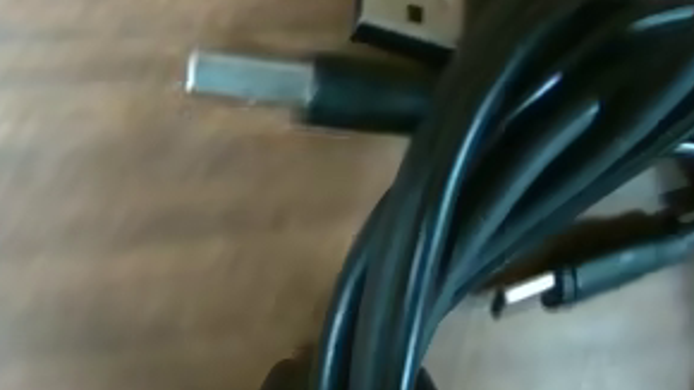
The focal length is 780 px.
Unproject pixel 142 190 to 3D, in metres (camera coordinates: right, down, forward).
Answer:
(-0.024, -0.001, 0.092)

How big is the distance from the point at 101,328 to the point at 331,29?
46mm

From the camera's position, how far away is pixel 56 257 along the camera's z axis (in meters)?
0.092

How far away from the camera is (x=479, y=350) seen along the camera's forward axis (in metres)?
0.110

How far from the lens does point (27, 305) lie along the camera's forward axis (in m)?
0.093

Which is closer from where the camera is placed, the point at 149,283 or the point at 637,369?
the point at 149,283

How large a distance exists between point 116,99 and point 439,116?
37mm

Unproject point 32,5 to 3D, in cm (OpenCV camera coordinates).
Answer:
(-3.4, -2.1, 8.3)

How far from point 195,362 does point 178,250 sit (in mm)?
15

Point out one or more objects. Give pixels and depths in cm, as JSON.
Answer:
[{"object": "thin pin plug", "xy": [546, 285], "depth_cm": 10.6}]

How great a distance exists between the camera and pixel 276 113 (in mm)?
93

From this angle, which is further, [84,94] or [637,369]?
[637,369]

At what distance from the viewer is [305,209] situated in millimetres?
98

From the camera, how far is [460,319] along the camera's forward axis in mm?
108

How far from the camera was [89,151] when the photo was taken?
0.090 meters

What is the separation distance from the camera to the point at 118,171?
91mm

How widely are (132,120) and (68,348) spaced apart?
0.029m
